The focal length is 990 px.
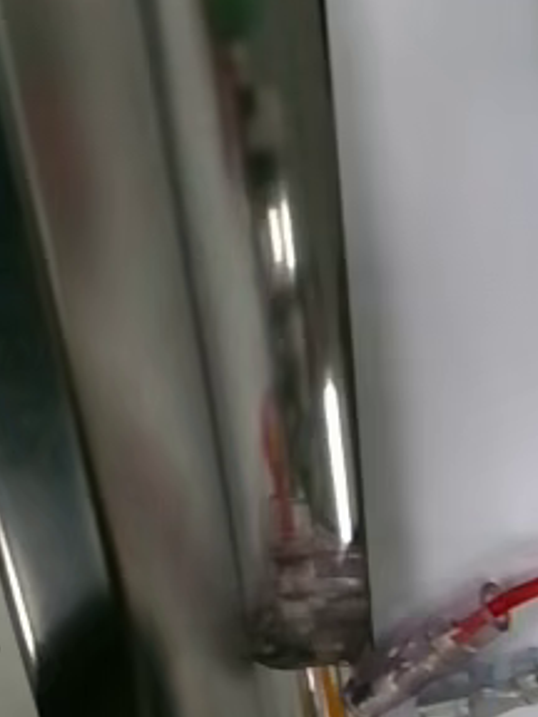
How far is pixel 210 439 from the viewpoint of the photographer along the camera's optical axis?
0.299 ft

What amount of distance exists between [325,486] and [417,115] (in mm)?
39

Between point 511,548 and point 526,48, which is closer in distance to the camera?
point 526,48

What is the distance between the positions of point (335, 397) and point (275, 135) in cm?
2.8

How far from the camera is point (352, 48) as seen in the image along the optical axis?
90 mm

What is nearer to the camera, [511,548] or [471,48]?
[471,48]

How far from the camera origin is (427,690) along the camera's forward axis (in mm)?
116

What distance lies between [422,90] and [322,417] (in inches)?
1.31

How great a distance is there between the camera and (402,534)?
110 millimetres

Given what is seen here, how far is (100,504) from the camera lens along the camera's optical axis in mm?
83

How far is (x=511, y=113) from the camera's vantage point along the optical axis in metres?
0.089

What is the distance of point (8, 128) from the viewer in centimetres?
7.0

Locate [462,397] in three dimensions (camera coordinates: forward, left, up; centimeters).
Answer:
(10.2, -2.0, -0.4)

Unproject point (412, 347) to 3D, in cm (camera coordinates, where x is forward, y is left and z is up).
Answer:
(10.1, -1.5, 0.1)

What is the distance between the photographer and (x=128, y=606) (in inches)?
3.41

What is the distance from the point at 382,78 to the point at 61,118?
1.29 inches

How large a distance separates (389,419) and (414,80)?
35mm

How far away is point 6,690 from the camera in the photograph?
5.48 inches

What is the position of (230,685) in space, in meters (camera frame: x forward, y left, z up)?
(0.100, 0.004, -0.033)

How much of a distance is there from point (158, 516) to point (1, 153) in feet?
0.115
